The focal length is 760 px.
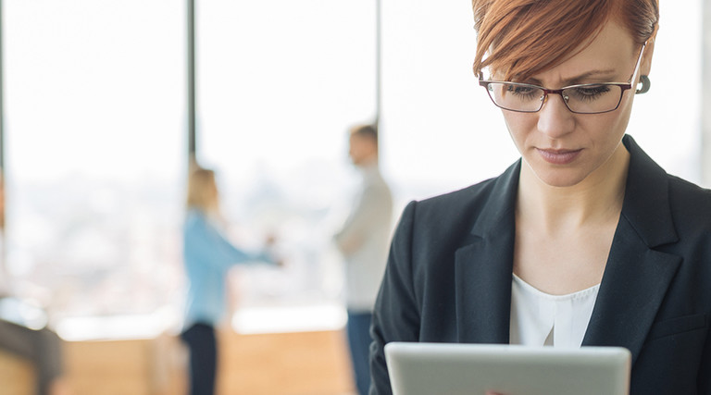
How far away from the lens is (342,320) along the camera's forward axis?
4977 mm

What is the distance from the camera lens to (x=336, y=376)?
4852mm

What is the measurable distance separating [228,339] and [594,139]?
3865mm

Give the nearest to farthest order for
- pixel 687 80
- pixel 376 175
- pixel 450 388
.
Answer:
pixel 450 388, pixel 376 175, pixel 687 80

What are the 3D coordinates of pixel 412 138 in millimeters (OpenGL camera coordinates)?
(373, 388, -4996)

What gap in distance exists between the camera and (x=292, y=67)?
488 cm

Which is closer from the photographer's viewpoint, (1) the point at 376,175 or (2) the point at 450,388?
(2) the point at 450,388

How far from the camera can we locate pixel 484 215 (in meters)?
1.24

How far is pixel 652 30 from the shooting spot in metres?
1.05

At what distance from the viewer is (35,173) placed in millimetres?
4594

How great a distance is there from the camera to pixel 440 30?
4.82 meters

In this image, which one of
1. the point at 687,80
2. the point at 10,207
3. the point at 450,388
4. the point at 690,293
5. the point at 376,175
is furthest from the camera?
the point at 687,80

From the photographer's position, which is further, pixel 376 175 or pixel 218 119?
pixel 218 119

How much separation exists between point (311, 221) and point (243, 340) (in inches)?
35.0

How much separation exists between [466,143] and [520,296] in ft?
12.5

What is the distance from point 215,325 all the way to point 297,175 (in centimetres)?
142

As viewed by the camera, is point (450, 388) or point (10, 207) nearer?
point (450, 388)

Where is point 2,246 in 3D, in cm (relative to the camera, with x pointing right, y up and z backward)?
(-156, -22, -337)

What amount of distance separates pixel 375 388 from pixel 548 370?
0.46 m

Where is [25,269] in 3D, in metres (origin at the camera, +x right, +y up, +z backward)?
(-1.97, -0.43, -4.55)

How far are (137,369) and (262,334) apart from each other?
758mm

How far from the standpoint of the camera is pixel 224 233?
399cm

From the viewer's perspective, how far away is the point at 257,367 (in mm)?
4680
